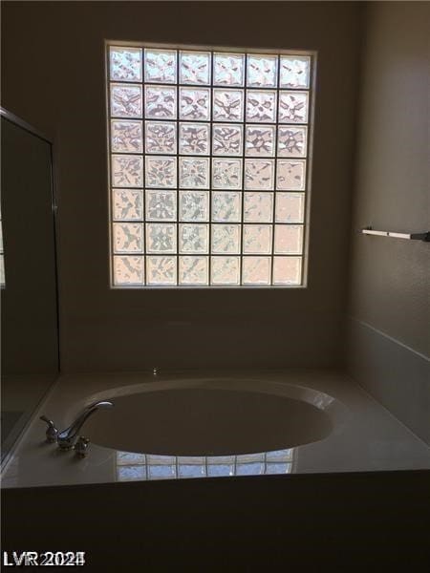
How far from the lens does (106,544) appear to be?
1.47 meters

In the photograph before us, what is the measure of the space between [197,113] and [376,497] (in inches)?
73.2

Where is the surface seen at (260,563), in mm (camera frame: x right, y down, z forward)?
(151, 922, 1517)

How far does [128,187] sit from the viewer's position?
2301 millimetres

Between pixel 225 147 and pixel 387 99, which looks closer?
pixel 387 99

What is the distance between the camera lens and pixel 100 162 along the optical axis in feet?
7.27

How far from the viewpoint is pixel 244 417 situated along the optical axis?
88.6 inches

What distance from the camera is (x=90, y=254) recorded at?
228 centimetres

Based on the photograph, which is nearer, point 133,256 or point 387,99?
point 387,99

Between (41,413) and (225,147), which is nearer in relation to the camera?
(41,413)

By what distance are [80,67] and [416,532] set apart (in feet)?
7.74

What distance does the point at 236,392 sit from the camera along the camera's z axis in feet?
7.42

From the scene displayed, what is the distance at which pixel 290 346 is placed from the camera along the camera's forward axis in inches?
96.3

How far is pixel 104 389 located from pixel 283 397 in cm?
86

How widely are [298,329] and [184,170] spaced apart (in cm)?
102

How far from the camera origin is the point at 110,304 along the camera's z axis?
91.4 inches

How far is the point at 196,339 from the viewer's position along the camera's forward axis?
2393 millimetres

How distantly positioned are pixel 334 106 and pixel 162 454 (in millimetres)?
1892

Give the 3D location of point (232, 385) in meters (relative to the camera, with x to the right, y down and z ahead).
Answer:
(0.09, 0.50, 2.29)

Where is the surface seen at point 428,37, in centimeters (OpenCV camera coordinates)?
(76, -88, 162)

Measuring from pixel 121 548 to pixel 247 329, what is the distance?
1218 millimetres
